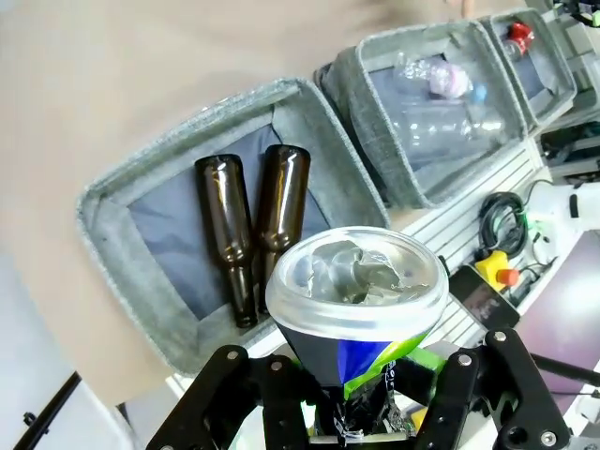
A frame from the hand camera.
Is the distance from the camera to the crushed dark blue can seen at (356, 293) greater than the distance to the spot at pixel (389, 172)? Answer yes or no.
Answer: no
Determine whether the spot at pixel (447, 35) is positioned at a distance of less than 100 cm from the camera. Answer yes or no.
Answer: yes
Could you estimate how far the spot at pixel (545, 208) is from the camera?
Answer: 69.8 cm
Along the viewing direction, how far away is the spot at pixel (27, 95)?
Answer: 31.9 cm
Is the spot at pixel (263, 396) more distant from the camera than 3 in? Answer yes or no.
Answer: yes
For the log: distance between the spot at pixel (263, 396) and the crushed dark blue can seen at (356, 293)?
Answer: 4.6 cm
